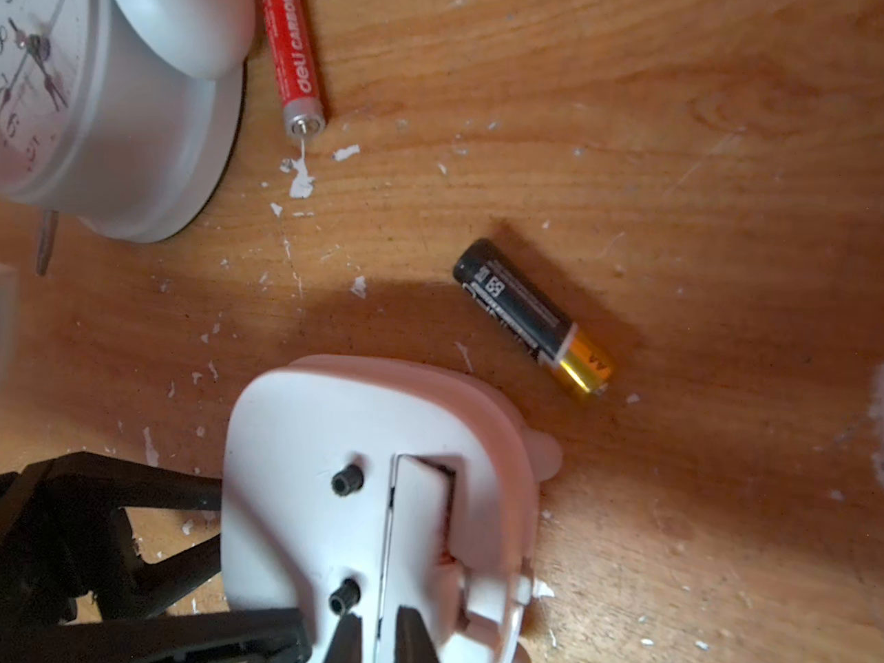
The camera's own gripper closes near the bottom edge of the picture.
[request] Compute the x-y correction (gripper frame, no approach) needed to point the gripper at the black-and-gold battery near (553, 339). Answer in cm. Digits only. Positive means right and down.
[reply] [4.3, -4.2]
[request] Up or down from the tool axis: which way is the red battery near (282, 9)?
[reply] up
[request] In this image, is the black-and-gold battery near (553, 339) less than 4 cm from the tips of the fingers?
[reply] nope
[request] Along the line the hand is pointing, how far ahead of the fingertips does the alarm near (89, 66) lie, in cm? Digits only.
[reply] 9.9
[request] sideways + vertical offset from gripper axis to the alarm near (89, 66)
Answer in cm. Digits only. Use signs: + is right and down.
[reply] [-8.9, -10.3]
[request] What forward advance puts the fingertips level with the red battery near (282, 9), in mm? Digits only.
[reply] 123
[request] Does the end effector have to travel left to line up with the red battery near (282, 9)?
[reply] yep
